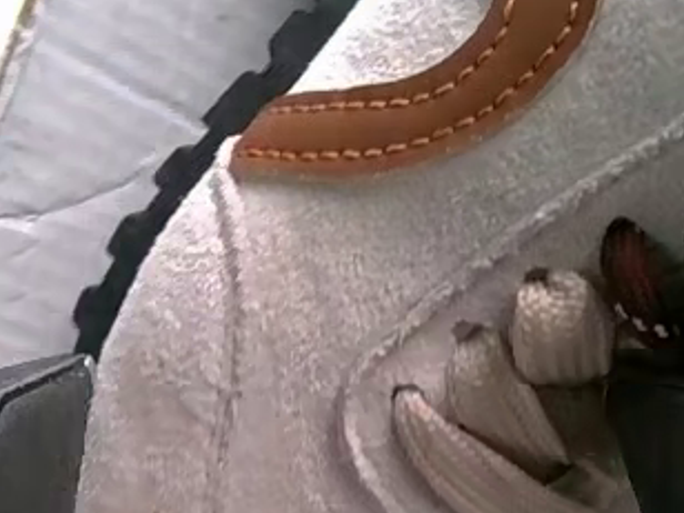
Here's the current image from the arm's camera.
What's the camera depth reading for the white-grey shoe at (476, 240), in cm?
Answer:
~10cm.
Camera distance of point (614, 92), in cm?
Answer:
~9cm.
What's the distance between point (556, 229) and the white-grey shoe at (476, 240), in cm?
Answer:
~1cm.
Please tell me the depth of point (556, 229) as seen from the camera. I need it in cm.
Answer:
~10cm.
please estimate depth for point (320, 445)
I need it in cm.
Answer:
~11cm.
